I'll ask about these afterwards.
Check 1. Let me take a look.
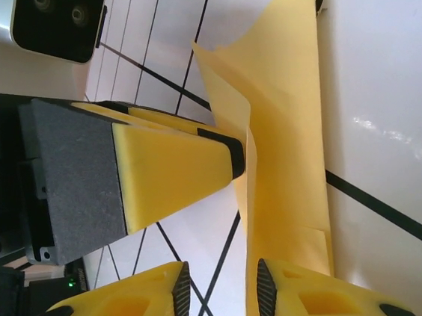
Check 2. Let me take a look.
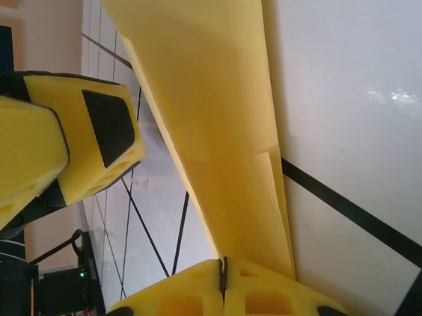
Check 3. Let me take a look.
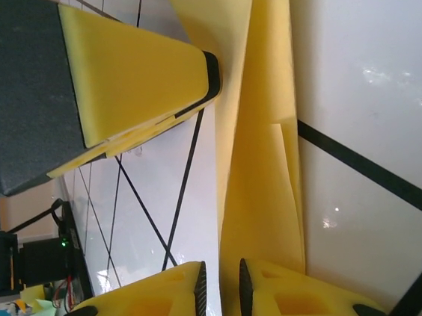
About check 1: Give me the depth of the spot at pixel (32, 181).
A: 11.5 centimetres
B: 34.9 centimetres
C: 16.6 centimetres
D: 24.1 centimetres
A
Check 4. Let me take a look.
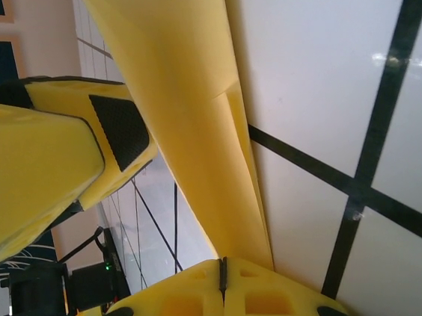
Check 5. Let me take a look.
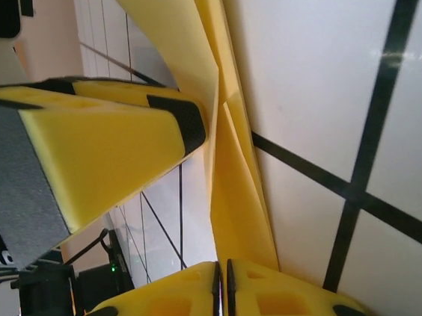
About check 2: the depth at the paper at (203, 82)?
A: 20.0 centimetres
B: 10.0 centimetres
B
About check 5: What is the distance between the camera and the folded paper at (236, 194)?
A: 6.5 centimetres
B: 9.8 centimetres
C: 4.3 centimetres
B
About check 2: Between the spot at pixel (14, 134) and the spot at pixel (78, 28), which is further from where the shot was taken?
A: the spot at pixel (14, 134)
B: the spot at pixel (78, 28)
B
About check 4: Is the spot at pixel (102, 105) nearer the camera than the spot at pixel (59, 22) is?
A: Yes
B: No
A
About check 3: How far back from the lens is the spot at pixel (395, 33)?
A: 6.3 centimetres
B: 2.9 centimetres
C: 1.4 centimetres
A
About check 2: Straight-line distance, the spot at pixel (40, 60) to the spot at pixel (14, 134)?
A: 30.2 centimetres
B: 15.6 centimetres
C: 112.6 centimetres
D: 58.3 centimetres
D
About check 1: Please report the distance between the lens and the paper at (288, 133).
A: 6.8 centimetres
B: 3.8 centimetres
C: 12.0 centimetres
C
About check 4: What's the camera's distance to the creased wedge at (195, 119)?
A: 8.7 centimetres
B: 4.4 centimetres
A
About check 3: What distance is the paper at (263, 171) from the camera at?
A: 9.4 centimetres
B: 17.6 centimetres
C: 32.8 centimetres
A
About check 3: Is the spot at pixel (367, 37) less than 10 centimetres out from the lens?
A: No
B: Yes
B
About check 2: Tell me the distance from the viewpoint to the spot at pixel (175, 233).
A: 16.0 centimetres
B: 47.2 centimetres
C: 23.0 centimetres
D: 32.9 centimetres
A
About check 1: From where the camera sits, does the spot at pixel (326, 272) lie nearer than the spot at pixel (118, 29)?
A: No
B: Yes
B
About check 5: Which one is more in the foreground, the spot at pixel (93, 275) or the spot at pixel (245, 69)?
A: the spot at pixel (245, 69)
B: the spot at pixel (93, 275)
A
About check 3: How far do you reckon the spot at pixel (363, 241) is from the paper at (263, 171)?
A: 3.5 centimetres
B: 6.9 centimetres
A
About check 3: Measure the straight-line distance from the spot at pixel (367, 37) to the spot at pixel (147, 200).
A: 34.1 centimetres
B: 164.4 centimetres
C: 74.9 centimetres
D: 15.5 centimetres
D
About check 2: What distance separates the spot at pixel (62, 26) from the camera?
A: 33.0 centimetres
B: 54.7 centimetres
B
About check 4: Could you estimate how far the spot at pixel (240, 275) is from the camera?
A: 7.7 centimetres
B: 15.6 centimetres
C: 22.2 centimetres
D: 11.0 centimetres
A
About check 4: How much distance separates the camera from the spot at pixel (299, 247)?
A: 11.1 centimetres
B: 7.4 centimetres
B
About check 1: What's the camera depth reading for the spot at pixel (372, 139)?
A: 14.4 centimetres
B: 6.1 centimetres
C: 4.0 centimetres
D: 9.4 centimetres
D
